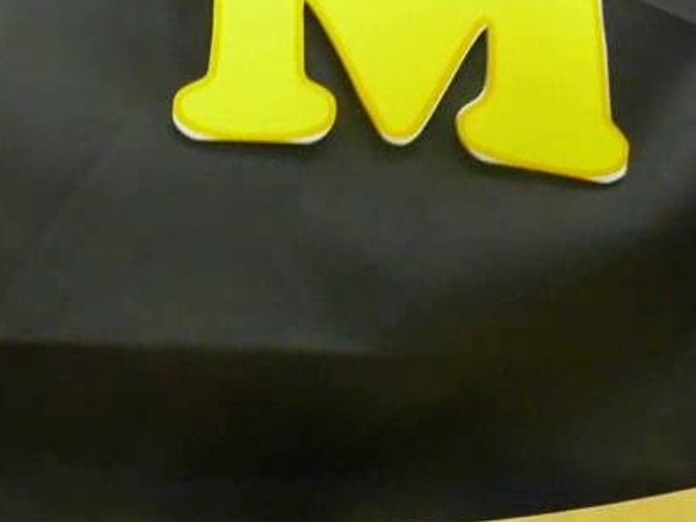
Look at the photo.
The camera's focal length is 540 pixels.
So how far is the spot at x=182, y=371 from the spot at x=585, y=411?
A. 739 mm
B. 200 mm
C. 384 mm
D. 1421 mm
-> C.
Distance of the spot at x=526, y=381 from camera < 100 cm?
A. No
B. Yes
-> B.
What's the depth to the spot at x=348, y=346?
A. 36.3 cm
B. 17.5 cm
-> A.
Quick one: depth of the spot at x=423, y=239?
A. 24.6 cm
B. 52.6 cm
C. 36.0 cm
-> C.
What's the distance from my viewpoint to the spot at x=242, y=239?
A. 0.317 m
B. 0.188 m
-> A.
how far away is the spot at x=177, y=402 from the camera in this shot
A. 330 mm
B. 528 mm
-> A.
